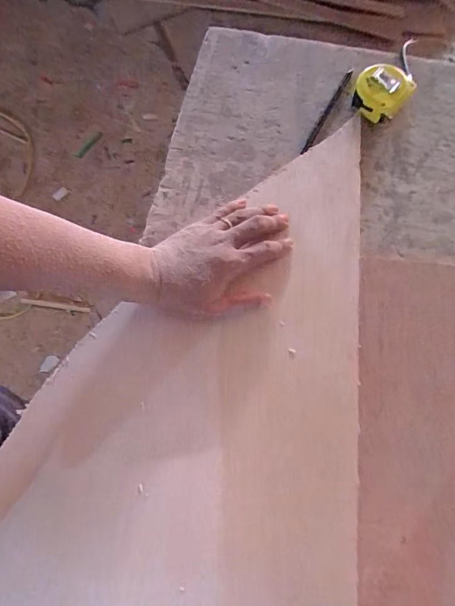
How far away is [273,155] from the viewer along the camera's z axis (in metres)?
0.486

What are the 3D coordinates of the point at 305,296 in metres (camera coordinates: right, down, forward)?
(0.087, -0.007, 0.434)

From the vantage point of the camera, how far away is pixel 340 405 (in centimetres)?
40.7

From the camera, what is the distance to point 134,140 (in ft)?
4.713

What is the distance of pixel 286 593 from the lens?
366mm

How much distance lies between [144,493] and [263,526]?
0.123 m

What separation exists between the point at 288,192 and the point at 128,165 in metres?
1.103

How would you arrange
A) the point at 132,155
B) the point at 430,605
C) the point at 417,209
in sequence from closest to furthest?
the point at 430,605, the point at 417,209, the point at 132,155

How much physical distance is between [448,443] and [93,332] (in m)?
0.389

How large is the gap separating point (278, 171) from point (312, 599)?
0.451m

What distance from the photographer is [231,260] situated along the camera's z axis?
40.2 centimetres

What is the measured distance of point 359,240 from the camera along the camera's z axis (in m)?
0.452

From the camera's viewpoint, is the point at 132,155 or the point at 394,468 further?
the point at 132,155

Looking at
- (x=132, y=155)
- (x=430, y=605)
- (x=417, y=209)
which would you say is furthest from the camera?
(x=132, y=155)

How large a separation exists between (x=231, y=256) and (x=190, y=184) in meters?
0.136

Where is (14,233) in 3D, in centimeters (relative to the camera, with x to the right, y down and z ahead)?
(-17.2, -5.6, 31.6)

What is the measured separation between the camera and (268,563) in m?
0.375

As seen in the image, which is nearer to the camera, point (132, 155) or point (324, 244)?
point (324, 244)

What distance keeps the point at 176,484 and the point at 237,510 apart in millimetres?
66

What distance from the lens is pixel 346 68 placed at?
502 mm

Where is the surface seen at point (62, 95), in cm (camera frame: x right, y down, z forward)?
(-61.7, -77.8, 145.8)

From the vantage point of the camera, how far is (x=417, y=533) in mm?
377

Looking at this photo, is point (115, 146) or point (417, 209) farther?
point (115, 146)
